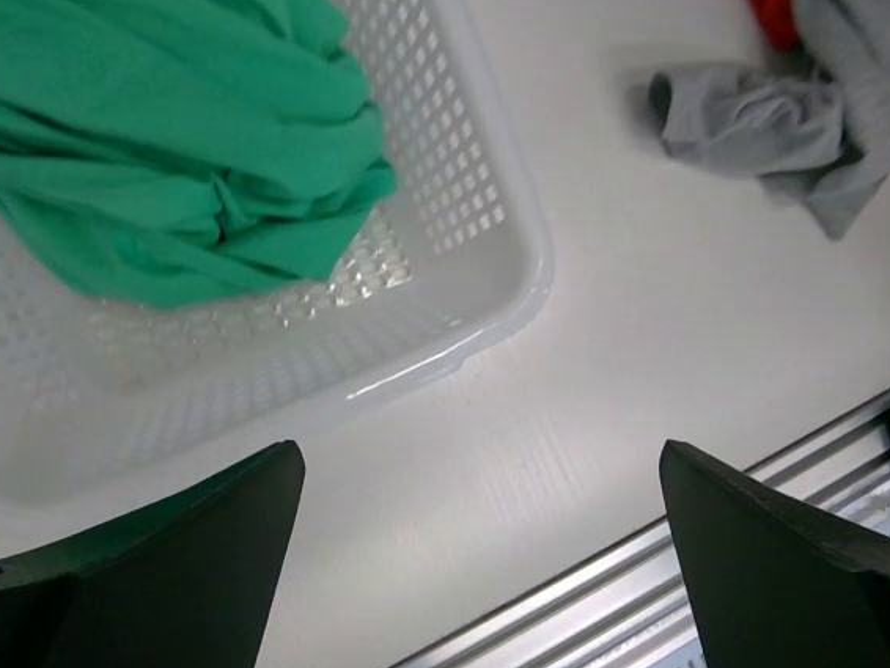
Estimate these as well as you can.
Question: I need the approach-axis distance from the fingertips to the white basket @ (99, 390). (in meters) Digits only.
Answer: 0.117

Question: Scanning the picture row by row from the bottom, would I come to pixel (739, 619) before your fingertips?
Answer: yes

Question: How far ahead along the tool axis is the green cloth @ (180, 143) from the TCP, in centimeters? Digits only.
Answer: 15.9

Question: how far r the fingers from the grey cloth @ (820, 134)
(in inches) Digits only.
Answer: 14.1

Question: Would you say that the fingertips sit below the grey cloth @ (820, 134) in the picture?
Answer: yes

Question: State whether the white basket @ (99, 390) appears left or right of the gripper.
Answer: left

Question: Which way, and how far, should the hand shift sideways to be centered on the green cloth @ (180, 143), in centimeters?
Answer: left: 12.8

